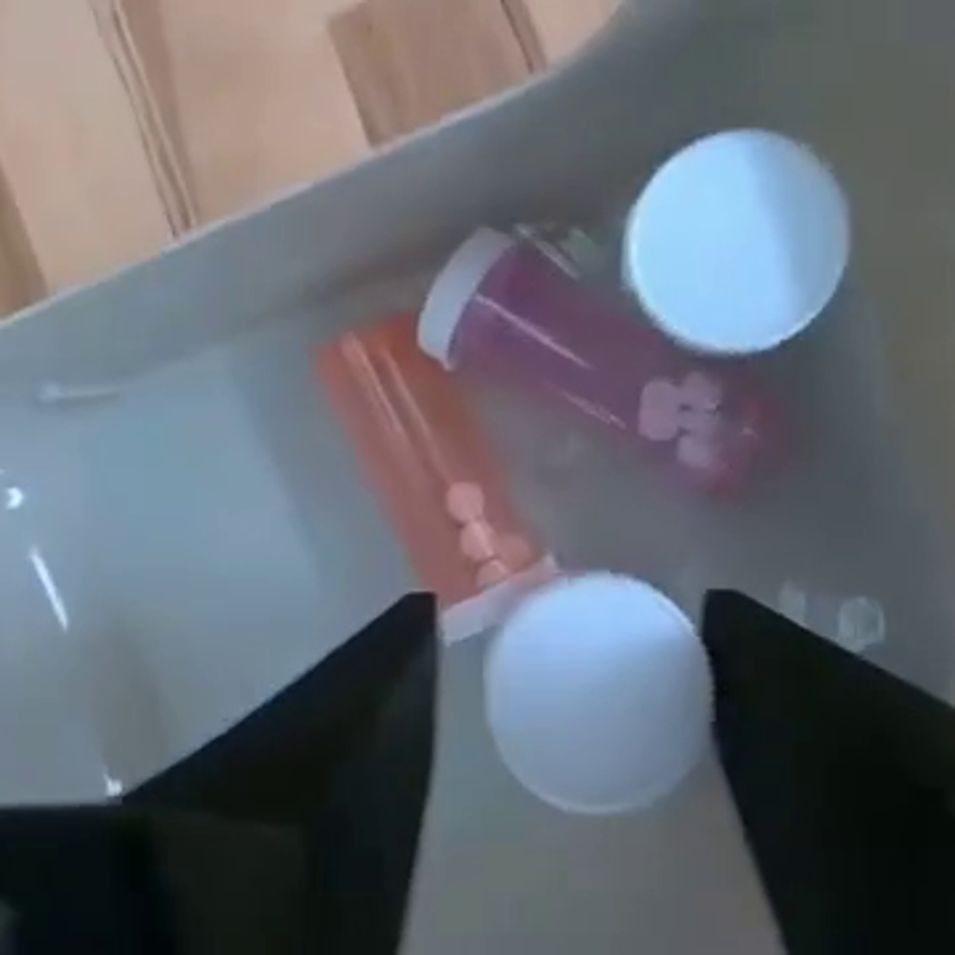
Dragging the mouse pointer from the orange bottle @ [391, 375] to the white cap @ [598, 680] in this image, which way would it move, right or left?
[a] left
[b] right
b
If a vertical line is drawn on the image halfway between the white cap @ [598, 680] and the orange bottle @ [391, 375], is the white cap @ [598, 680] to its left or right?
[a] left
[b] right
b
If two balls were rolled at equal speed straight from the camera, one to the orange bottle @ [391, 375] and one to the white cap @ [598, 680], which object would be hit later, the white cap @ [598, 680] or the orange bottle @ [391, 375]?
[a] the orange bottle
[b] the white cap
a
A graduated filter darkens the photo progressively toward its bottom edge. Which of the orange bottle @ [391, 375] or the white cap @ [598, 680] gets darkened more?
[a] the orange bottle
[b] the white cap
b
